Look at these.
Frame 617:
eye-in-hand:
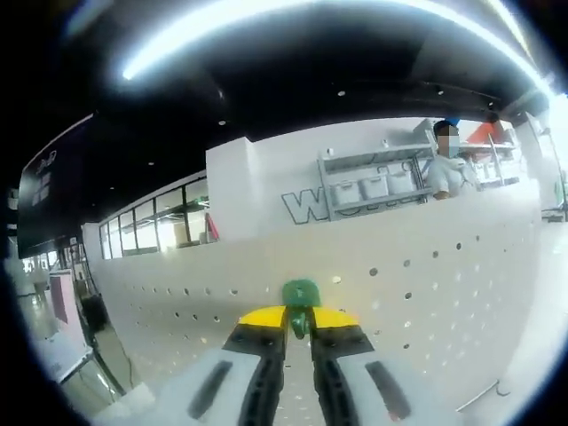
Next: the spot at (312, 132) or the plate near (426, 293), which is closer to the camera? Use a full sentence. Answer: Measured from the camera, the closer of the spot at (312, 132) and the plate near (426, 293) is the plate near (426, 293).
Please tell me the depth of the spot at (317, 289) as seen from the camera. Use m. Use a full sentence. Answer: The spot at (317, 289) appears at a camera distance of 0.12m.
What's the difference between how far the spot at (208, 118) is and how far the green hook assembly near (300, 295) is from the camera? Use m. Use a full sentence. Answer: The spot at (208, 118) is farther from the camera than the green hook assembly near (300, 295) by 1.94m.
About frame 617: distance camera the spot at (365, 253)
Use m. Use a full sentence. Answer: The depth of the spot at (365, 253) is 0.12m.
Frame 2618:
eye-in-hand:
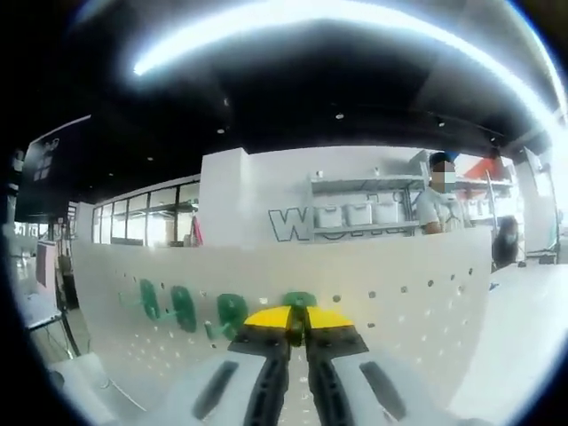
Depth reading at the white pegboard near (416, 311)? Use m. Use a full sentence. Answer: From the look of it, the white pegboard near (416, 311) is 0.11m from the camera.
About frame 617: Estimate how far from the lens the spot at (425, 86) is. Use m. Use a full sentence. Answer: From the look of it, the spot at (425, 86) is 1.71m from the camera.
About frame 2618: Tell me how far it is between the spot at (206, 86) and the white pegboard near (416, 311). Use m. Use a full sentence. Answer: The actual distance between the spot at (206, 86) and the white pegboard near (416, 311) is close to 2.40m.
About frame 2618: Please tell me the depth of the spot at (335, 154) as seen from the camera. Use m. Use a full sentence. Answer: The spot at (335, 154) appears at a camera distance of 2.72m.
